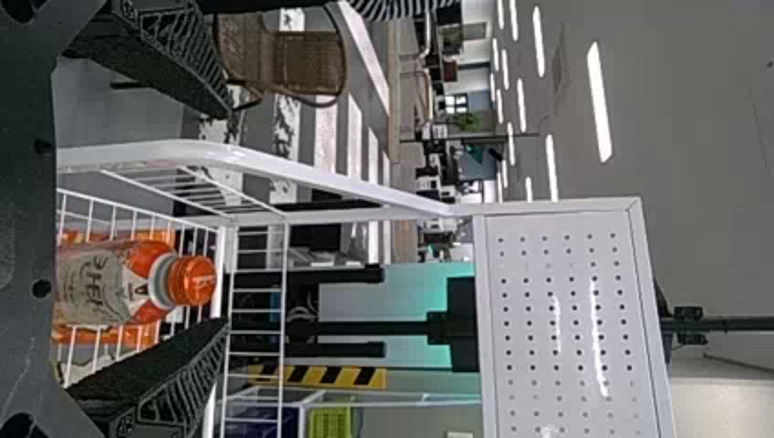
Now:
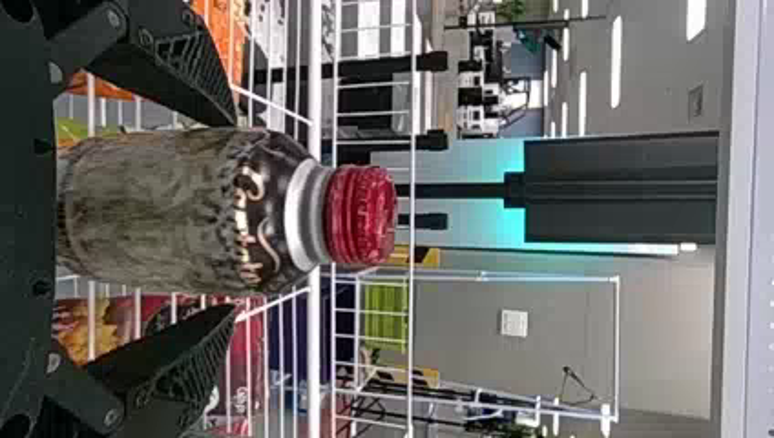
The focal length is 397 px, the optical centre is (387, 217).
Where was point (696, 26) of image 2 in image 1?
[606, 152]
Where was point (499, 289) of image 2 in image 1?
[443, 412]
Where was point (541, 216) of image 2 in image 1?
[465, 349]
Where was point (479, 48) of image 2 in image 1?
[434, 155]
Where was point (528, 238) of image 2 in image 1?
[455, 369]
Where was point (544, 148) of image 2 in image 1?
[463, 286]
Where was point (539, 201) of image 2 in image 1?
[460, 337]
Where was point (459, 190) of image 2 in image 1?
[387, 329]
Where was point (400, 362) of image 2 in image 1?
out of view
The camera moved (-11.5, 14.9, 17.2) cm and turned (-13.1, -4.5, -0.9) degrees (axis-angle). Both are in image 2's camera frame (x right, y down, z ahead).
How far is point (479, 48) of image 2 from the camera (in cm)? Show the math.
Same point in image 1: (434, 155)
Lens distortion: small
Corrected for the turn = (434, 155) rotated by (13.1, 4.5, 0.9) degrees = (472, 56)
Parallax in y = 56 − 48 = 8 px, too small to triangulate
Depth ≈ 830.5 cm
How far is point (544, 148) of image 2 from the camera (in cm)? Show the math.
Same point in image 1: (463, 286)
Lens distortion: small
Corrected for the turn = (463, 286) rotated by (13.1, 4.5, 0.9) degrees = (494, 196)
Parallax in x = 494 − 544 = -50 px
Pixels from centre = 494 − 387 = 107 px
Depth = (focal length × move right − pixels from centre × move ahead) ÷ parallax = (397 × (-11.5) − 107 × 17.2) ÷ (-50) = (-4565.5 − 1840.4) ÷ (-50) = -6405.9 ÷ (-50) = 128.1 cm
